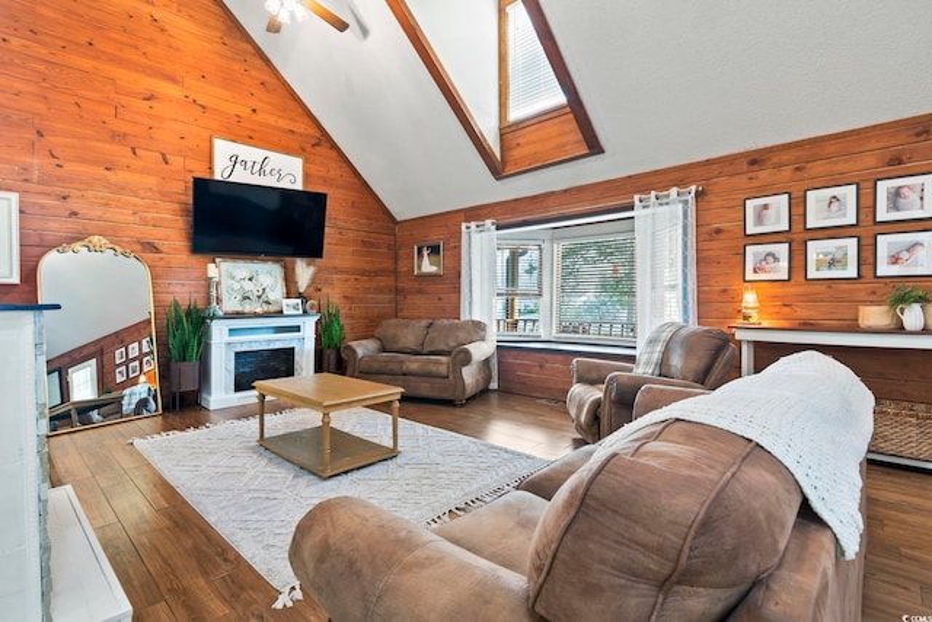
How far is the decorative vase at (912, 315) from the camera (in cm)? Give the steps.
Edges: (896, 314), (924, 314)
True size ≈ 17.3 cm
Apparent size = 924 - 896 = 28 px
Focal length ≈ 450 px
Distance from the camera = focal length × true size / apparent size = 450 × 17.3 / 28 = 278.0 cm
